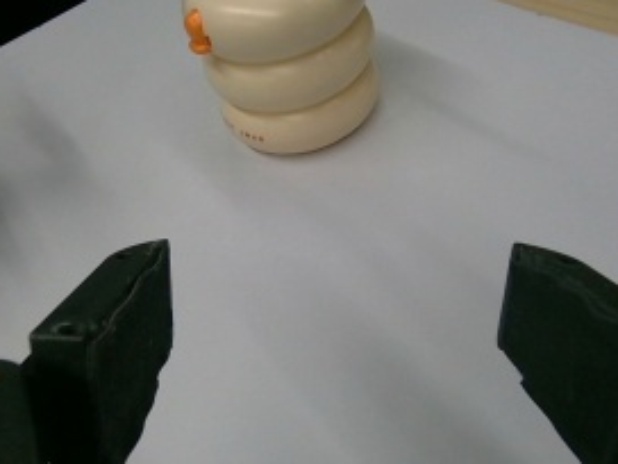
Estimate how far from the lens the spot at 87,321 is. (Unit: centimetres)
Looks like 6.7 centimetres.
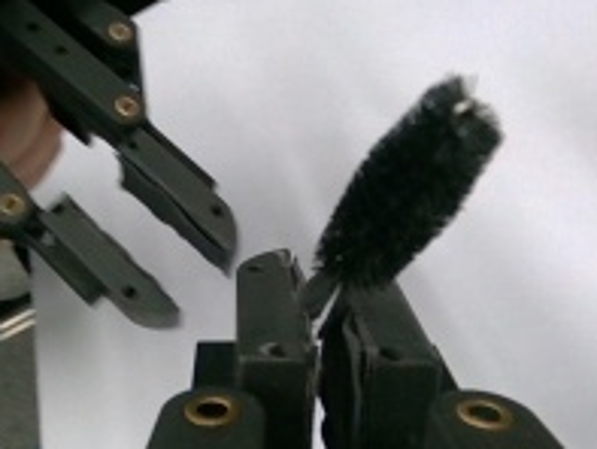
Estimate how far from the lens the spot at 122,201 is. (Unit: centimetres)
Looks like 35.2 centimetres.
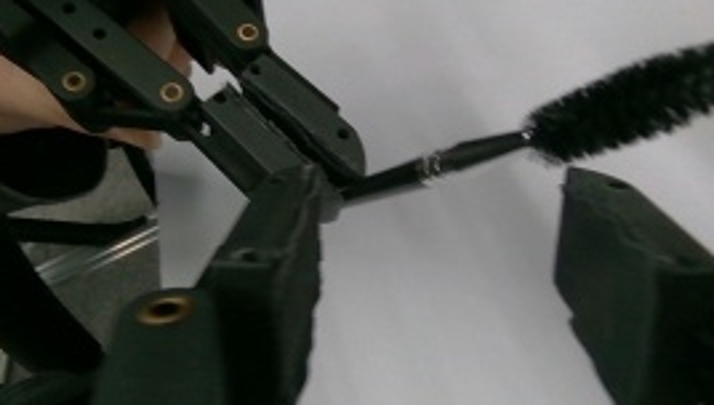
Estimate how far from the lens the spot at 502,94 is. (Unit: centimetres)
Looks like 29.2 centimetres.
